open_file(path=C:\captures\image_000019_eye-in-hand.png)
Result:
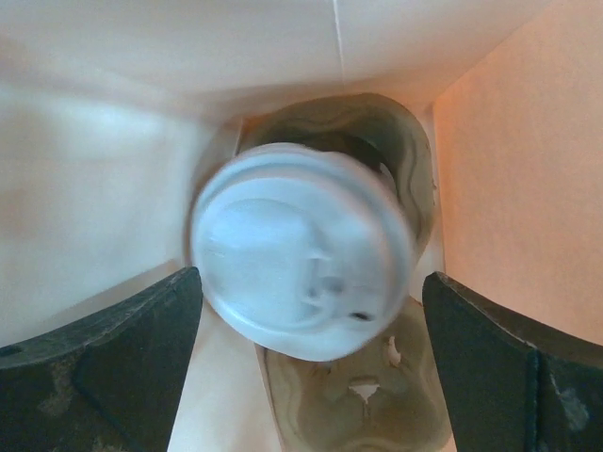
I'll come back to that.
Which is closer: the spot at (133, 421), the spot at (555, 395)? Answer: The spot at (555, 395)
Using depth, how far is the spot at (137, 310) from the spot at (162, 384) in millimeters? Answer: 25mm
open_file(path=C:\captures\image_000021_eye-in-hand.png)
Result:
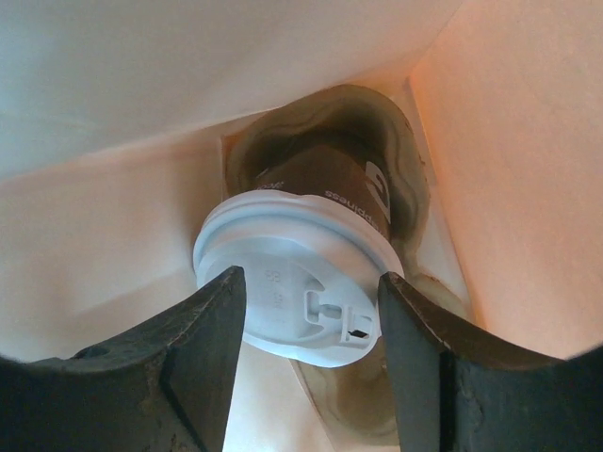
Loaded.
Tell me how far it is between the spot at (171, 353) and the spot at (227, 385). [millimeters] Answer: 49mm
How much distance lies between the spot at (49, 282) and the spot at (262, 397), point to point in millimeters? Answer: 143mm
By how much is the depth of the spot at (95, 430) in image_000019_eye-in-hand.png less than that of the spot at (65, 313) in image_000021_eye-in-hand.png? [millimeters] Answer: 122mm
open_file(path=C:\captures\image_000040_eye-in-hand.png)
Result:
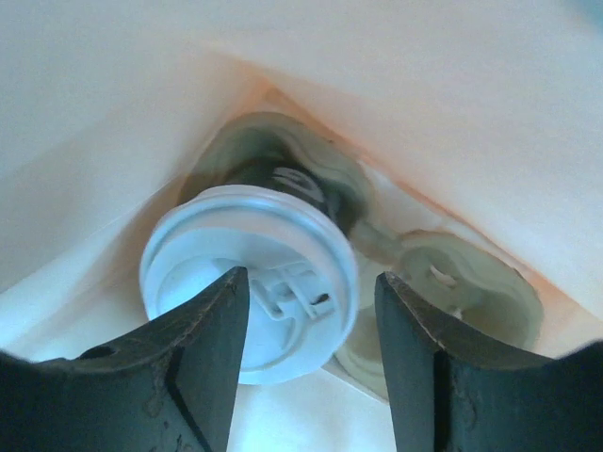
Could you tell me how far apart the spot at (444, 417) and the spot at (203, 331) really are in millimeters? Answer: 53mm
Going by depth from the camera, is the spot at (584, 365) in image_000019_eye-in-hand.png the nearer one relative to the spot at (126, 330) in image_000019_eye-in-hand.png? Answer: Yes
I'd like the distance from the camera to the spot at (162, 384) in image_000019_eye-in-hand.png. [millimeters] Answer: 114mm
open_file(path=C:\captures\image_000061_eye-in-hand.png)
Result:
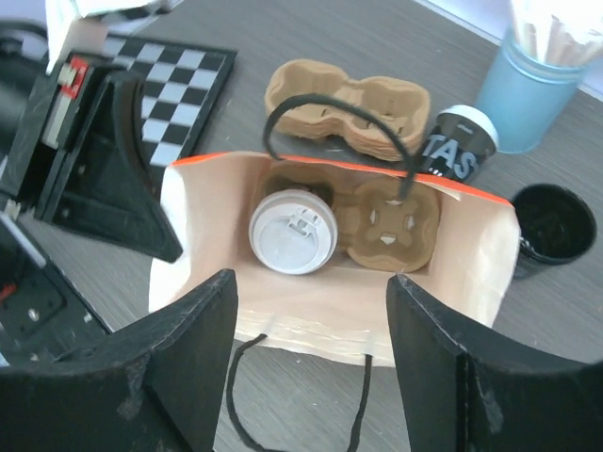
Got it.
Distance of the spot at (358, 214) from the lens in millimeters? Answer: 437mm
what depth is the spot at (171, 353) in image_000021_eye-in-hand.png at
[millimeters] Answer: 76mm
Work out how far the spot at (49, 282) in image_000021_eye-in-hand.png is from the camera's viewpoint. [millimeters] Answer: 199mm
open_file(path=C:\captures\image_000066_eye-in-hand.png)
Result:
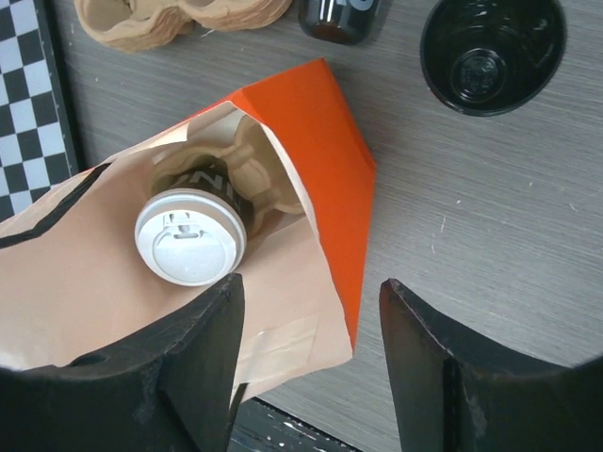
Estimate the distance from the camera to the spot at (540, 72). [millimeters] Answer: 264mm
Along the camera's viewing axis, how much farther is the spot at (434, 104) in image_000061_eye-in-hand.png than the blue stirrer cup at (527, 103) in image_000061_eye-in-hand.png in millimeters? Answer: 131mm
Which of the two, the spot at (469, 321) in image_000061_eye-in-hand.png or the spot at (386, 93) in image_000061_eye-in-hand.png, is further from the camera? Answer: The spot at (386, 93) in image_000061_eye-in-hand.png
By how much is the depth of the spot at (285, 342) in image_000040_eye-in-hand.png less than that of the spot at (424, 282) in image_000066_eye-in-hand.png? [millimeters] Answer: 219mm
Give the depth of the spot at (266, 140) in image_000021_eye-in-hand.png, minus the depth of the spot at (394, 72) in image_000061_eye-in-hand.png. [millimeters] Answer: -381mm
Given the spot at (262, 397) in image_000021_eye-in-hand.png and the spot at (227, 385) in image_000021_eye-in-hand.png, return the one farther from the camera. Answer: The spot at (262, 397) in image_000021_eye-in-hand.png
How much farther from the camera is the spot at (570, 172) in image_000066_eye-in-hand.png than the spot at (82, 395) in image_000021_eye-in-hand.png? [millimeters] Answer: 292mm
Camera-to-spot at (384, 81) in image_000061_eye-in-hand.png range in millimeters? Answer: 546mm
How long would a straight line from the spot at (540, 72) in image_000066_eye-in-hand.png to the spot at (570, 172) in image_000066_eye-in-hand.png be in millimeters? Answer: 121mm
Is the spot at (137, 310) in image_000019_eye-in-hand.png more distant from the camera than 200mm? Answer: No
